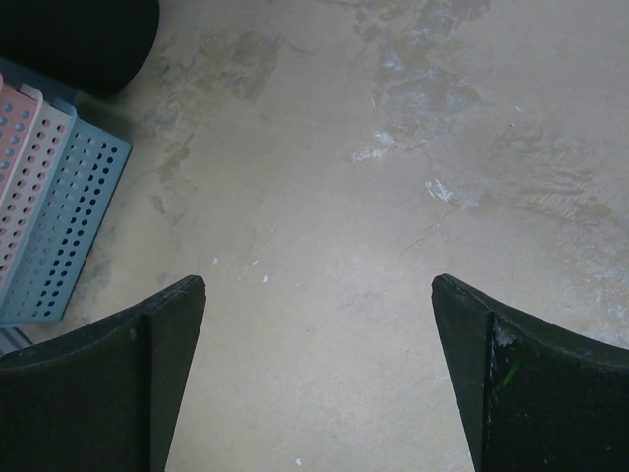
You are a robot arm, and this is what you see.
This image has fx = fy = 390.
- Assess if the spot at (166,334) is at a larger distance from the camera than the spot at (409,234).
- nope
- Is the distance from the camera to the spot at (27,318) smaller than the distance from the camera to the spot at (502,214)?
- nope
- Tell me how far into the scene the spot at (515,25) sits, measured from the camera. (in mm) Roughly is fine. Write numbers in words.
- three hundred five millimetres
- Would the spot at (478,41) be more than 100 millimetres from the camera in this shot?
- yep
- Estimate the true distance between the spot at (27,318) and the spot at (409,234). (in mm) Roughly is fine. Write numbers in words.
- four hundred ninety-seven millimetres
